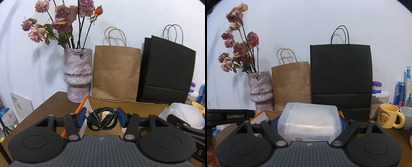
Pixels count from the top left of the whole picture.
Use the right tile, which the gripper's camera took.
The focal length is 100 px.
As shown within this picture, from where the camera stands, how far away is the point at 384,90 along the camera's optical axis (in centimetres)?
37.4

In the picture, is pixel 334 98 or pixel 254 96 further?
pixel 254 96

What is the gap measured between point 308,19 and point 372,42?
360mm

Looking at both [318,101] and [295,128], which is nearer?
[295,128]

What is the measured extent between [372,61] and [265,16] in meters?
0.703

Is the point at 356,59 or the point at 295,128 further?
the point at 356,59

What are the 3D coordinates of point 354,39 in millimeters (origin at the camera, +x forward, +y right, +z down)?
(391, 224, -273)

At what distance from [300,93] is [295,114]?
1.092 ft

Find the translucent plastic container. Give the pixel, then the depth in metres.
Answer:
(309, 119), 0.092 metres

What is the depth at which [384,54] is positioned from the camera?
0.375 metres

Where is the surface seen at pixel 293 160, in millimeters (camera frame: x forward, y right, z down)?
(41, -9, 36)

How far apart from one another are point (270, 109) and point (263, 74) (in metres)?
0.187

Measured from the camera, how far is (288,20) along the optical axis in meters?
0.418

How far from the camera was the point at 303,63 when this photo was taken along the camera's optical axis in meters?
0.417

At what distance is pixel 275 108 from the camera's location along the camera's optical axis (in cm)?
48.5

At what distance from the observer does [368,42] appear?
38.0 cm

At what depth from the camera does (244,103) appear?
1.991 ft

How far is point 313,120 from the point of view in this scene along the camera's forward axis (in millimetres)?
91
